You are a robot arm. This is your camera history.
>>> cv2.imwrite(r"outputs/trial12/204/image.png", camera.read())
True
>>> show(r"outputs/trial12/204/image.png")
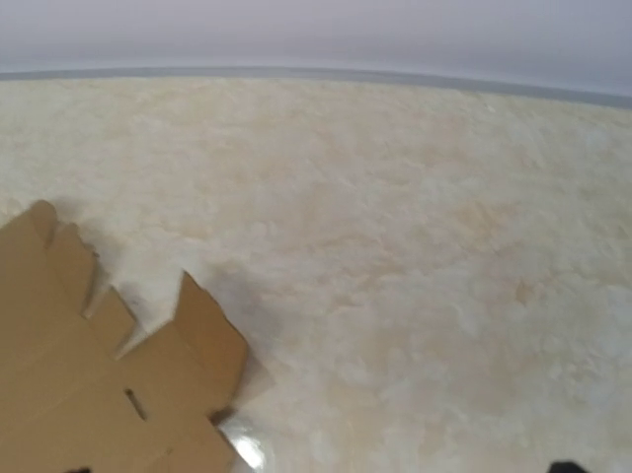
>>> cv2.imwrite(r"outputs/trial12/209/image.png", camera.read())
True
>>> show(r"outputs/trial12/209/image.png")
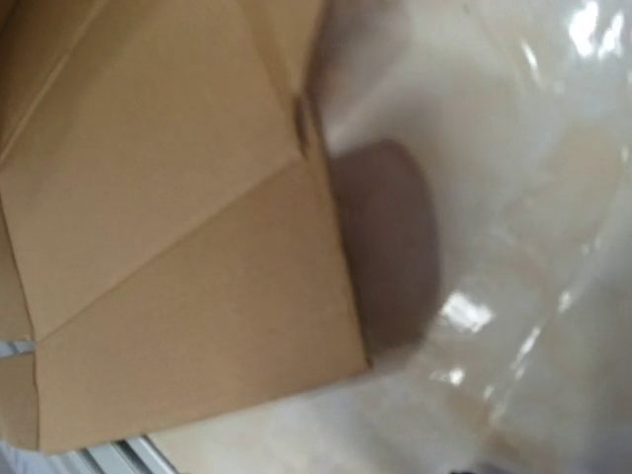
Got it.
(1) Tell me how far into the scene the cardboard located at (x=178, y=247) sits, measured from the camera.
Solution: Approx. 14.6 centimetres.
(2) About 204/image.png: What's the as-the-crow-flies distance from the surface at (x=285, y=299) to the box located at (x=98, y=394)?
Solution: Approx. 15.8 centimetres.
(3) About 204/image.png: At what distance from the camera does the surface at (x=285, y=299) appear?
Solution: Approx. 38.2 centimetres.
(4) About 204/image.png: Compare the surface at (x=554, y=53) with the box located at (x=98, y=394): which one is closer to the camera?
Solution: The box located at (x=98, y=394).
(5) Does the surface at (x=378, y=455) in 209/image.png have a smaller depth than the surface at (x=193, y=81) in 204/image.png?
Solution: Yes.
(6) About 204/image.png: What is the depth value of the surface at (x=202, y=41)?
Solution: Approx. 55.1 centimetres.
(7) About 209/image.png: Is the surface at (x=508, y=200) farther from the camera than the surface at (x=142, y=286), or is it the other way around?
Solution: The surface at (x=142, y=286).
